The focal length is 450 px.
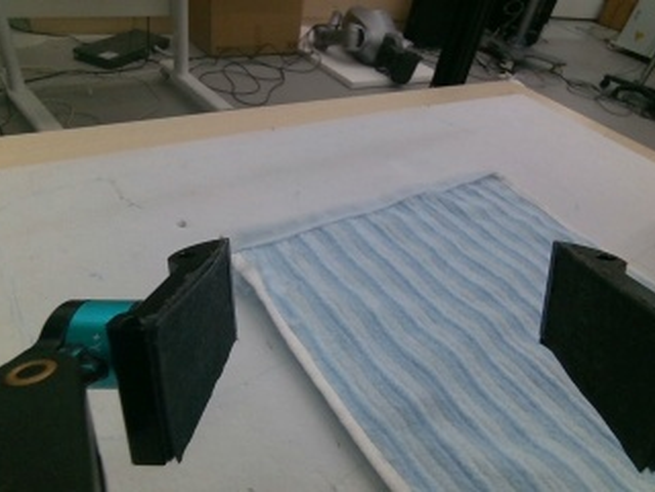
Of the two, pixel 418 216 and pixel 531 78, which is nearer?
pixel 418 216

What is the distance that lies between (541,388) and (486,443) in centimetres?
5.0

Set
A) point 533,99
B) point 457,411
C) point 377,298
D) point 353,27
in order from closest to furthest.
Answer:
1. point 457,411
2. point 377,298
3. point 533,99
4. point 353,27

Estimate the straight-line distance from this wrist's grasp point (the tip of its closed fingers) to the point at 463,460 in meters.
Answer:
0.120

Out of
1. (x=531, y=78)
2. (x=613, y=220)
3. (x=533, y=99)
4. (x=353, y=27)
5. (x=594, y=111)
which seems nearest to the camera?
(x=613, y=220)

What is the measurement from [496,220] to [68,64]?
2068 millimetres

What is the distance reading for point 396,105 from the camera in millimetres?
490

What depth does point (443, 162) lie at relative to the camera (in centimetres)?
39.6

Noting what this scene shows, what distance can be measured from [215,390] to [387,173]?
0.754 feet

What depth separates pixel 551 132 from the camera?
50.7 centimetres

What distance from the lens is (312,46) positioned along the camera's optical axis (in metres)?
2.406

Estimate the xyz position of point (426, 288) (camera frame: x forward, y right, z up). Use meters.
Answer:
(0.267, 0.060, -0.025)

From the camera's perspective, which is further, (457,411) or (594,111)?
(594,111)

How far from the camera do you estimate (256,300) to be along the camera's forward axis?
0.237m

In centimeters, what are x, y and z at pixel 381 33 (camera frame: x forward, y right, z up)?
(226.0, 28.0, 108.7)

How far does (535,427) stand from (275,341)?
130 millimetres

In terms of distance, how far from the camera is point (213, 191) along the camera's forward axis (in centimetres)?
30.3

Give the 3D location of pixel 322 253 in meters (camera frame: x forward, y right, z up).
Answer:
(0.274, -0.003, -0.004)

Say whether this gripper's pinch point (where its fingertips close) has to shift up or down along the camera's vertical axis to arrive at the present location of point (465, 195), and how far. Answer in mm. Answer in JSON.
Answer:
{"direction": "up", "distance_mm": 48}

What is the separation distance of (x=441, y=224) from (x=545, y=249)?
8.0cm

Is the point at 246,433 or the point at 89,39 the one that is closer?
the point at 246,433

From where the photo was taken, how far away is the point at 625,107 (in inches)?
105.98

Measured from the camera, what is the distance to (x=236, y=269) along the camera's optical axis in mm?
251

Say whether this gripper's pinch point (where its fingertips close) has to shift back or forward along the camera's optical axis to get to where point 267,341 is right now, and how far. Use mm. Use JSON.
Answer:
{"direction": "forward", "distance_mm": 105}

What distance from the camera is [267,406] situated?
0.192m

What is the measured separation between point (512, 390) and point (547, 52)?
389.1 cm

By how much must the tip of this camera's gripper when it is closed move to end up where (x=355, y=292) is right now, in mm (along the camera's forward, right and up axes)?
(140, 2, -19)
